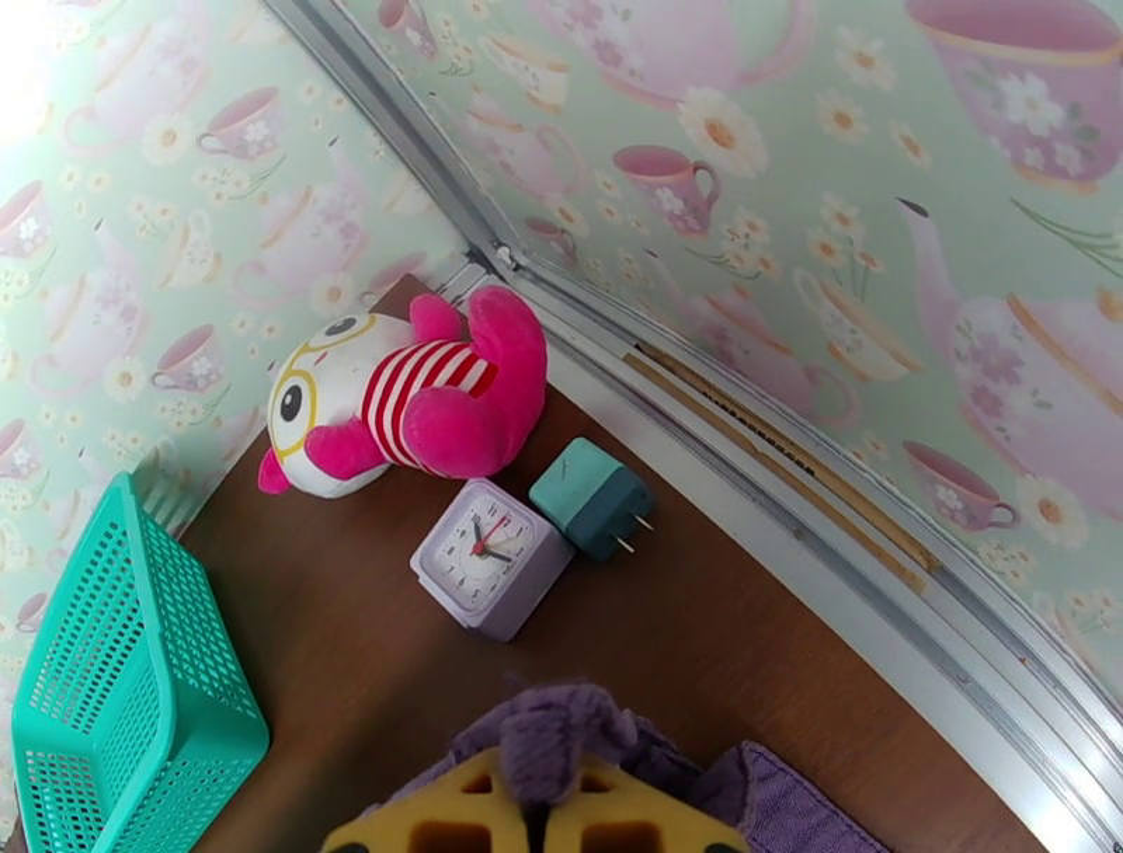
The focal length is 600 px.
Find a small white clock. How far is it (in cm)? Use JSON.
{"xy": [489, 561], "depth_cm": 27.7}
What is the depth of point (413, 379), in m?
0.29
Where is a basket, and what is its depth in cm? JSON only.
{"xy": [138, 727], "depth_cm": 38.3}
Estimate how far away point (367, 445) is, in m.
0.30
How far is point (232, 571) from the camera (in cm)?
40.8
